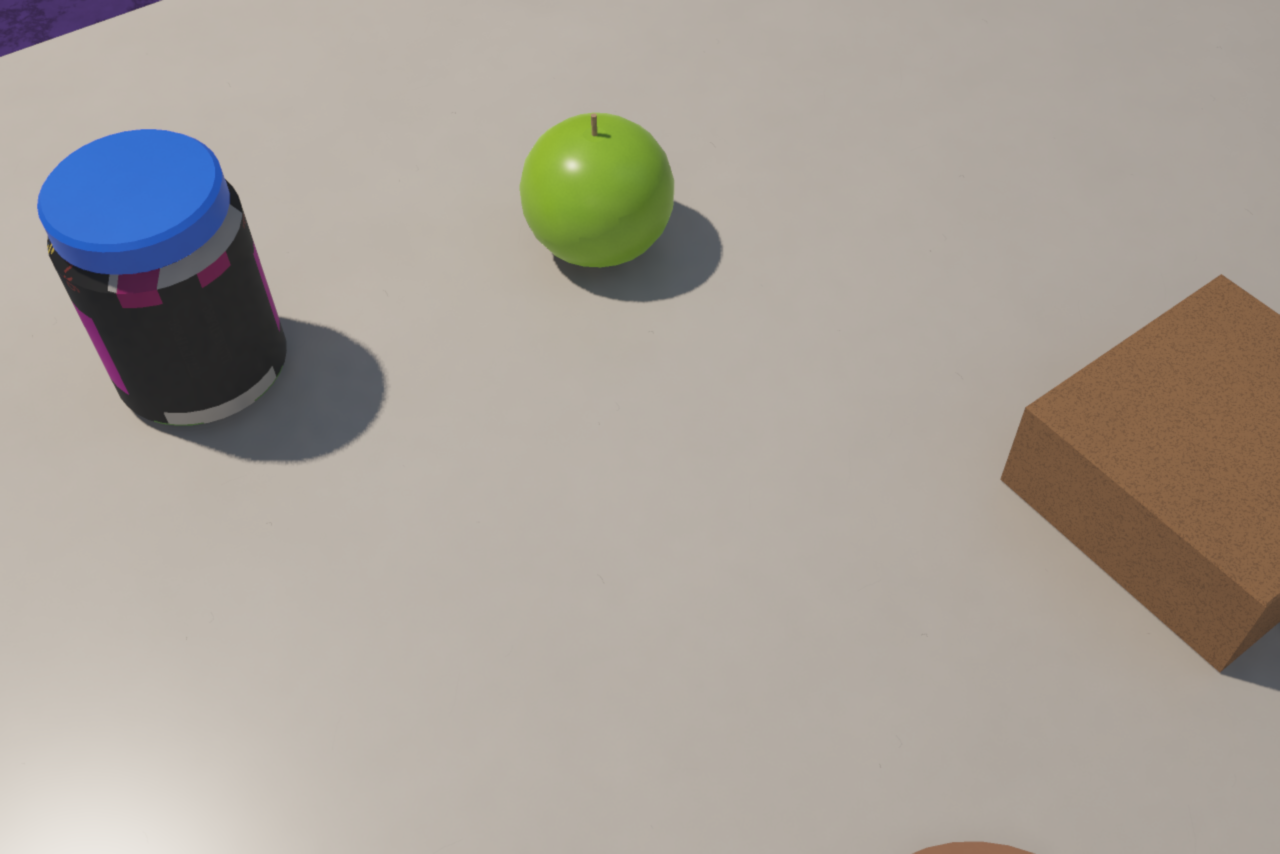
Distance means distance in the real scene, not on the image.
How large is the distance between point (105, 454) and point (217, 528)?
2.51 inches

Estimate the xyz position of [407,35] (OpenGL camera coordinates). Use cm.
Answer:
(-12.4, 20.8, -70.6)

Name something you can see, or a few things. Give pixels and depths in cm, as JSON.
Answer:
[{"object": "jar", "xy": [163, 275], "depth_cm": 47.8}]

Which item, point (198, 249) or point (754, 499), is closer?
point (198, 249)

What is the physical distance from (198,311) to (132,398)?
0.06 meters

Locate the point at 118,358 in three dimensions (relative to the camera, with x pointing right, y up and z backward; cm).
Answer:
(-20.0, 2.6, -50.9)

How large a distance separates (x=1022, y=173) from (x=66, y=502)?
1.473 ft

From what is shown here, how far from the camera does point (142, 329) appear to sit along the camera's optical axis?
1.613 feet

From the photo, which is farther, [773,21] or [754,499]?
[773,21]

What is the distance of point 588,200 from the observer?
0.55 metres

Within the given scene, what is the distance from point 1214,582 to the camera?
0.45 meters

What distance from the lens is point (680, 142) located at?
0.65m

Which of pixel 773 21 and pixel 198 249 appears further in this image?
pixel 773 21

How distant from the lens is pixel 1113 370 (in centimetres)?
49.6

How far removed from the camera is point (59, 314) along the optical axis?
1.915ft

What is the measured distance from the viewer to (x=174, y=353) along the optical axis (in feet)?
1.65

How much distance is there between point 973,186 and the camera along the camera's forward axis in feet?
2.06

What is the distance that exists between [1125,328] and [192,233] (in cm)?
38.3
